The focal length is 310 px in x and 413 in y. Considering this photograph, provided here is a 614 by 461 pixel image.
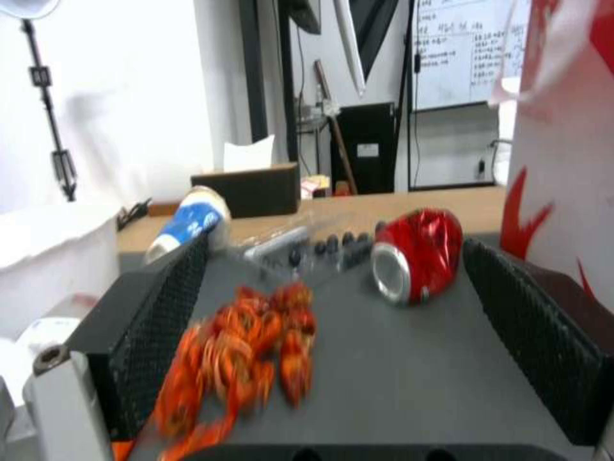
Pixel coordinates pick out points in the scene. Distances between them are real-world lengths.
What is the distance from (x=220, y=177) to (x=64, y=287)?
0.36 m

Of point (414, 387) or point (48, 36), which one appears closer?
point (414, 387)

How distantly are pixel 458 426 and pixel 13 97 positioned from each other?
108.7 cm

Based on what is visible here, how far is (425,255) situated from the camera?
0.36 metres

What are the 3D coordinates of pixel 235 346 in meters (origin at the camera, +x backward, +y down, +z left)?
(-0.272, 0.076, 0.065)

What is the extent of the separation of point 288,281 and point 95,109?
2.217 ft

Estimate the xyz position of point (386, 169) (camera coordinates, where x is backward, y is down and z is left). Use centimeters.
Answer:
(-263.1, -39.3, -66.1)

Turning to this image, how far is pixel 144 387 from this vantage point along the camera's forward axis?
0.261 feet

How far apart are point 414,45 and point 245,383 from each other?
2.31 m

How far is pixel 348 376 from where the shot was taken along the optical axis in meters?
0.27

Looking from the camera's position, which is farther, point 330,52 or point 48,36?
point 330,52

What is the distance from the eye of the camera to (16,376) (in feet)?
0.61

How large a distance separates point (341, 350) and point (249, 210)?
427mm

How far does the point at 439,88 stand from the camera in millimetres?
2178

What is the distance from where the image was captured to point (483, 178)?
8.244ft

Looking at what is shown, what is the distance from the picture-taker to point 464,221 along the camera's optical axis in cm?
54.6

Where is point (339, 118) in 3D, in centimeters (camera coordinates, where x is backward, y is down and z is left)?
(-256.4, -70.1, -25.3)

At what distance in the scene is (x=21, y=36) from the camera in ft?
2.42

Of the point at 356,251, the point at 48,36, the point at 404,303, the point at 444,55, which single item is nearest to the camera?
the point at 404,303

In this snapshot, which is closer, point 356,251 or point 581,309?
point 581,309

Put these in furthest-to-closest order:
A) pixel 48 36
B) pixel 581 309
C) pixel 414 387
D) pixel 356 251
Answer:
pixel 48 36, pixel 356 251, pixel 414 387, pixel 581 309

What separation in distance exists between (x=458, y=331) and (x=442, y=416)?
94mm

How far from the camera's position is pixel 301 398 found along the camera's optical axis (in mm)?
253
